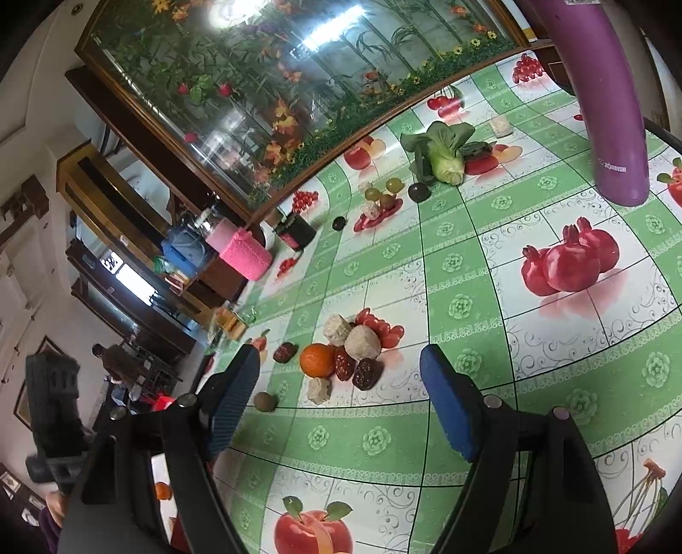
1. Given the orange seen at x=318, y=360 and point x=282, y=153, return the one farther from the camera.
point x=282, y=153
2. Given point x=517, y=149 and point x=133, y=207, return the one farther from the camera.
point x=133, y=207
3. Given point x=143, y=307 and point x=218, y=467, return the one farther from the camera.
point x=143, y=307
